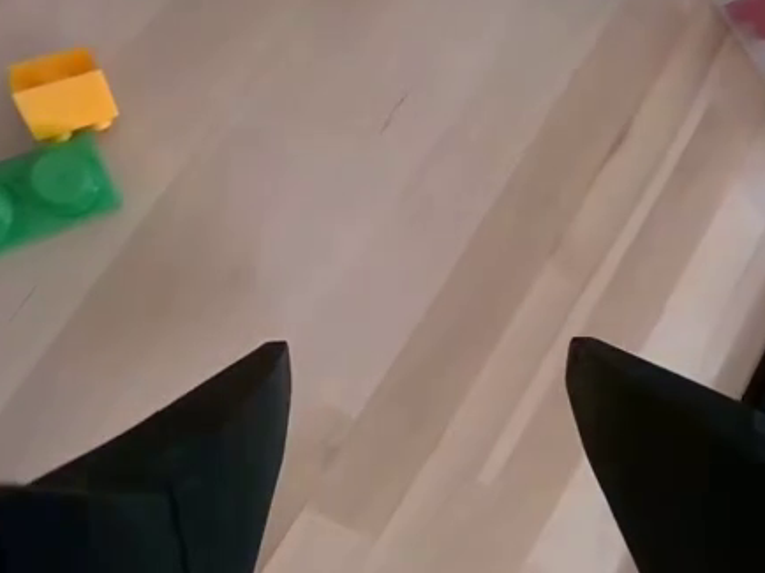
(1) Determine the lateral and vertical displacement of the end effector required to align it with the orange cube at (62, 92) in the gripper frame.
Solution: left: 12.1 centimeters and up: 4.4 centimeters
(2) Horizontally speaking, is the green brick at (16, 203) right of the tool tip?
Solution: no
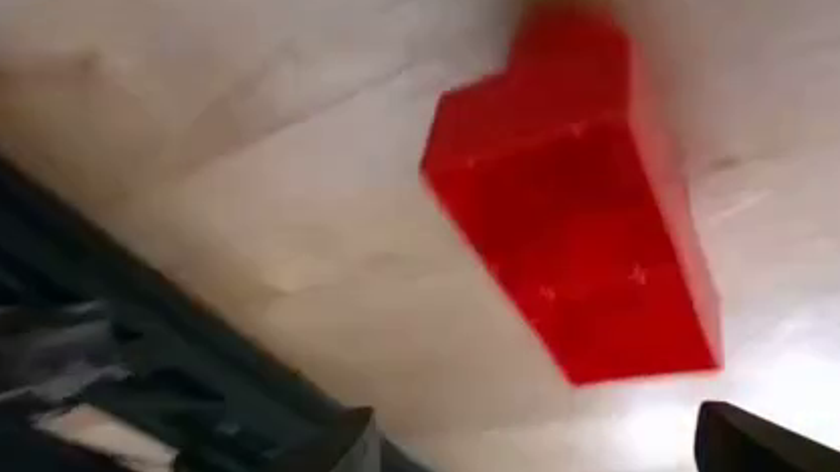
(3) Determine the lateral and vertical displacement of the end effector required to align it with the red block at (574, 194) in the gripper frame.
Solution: right: 0.4 centimeters and up: 4.0 centimeters
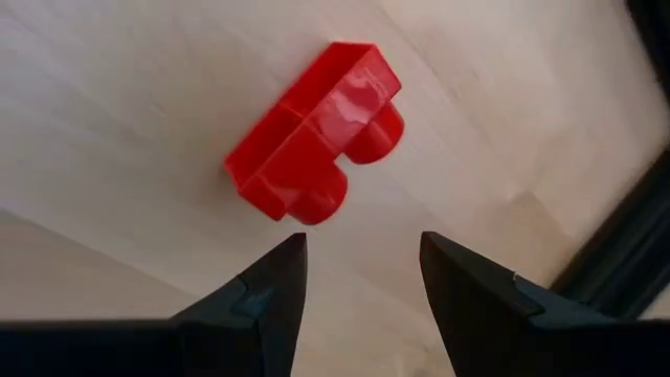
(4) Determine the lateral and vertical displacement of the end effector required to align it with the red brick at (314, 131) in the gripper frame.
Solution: left: 1.5 centimeters and up: 3.4 centimeters
